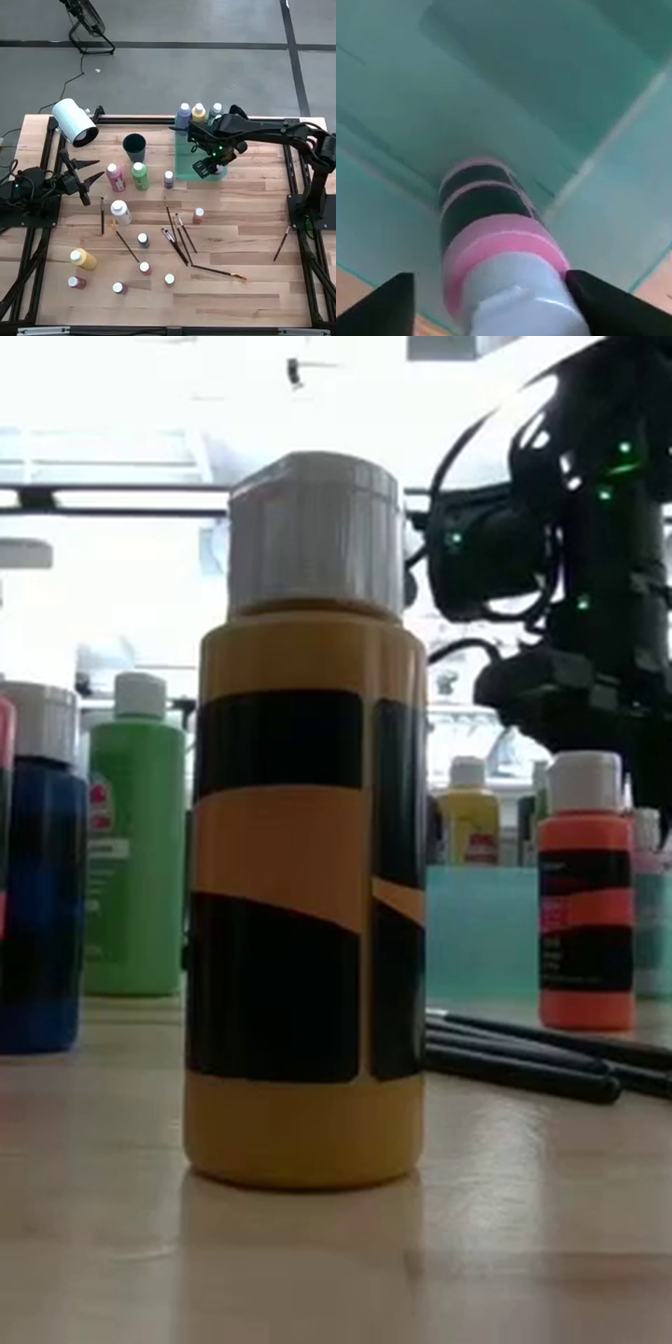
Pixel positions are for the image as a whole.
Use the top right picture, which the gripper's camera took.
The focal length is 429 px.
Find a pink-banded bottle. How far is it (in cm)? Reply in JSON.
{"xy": [503, 293], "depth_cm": 8.2}
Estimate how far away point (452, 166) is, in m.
0.176
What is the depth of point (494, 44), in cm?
16.0
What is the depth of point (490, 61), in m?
0.162
